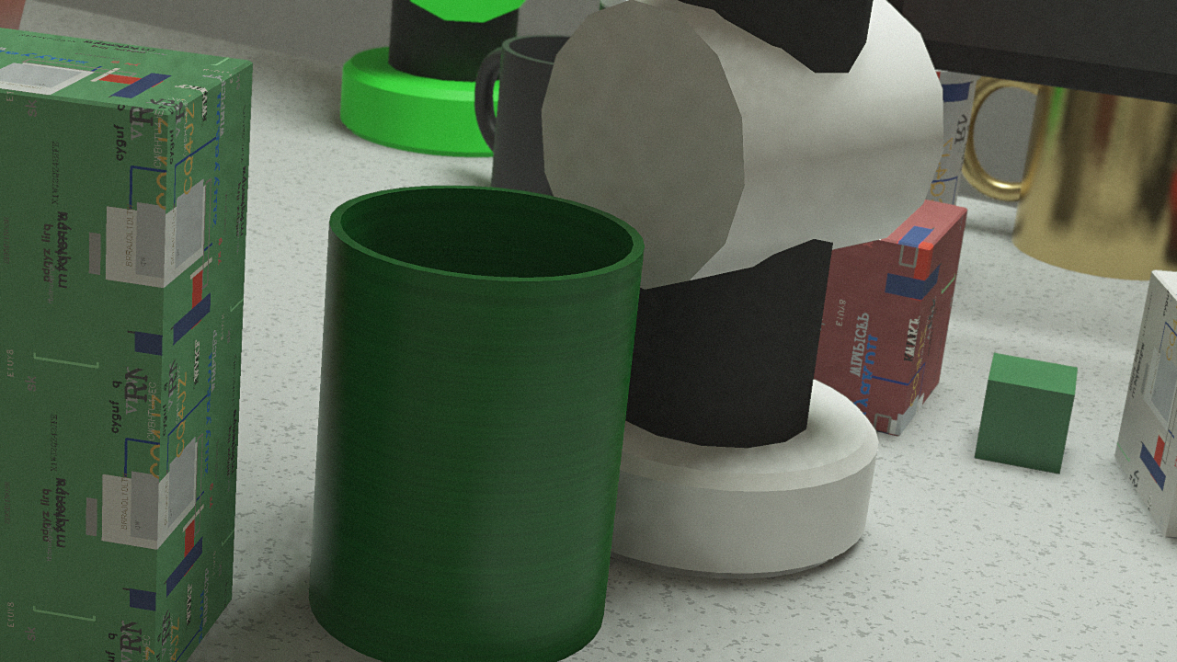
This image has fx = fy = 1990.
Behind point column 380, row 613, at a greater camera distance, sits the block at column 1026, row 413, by 17.0 cm.
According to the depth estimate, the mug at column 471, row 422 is 50.9 cm from the camera.
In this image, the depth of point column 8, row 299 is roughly 47.2 cm.
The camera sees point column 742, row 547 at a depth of 59.5 cm.
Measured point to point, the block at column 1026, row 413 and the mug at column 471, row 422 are 26.7 cm apart.
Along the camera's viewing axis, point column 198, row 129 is 47.3 cm out.
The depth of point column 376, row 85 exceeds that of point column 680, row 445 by 42.1 cm.
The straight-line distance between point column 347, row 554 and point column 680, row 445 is 12.0 cm.
